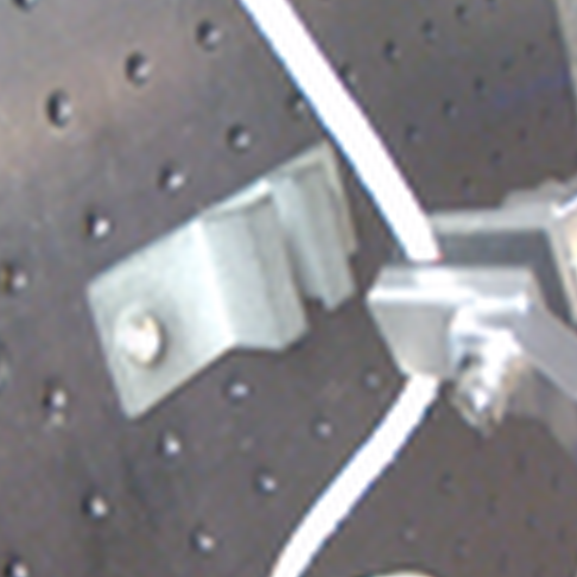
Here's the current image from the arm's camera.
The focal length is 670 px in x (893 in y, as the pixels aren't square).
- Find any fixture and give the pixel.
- (218, 294)
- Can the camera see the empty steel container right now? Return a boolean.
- false
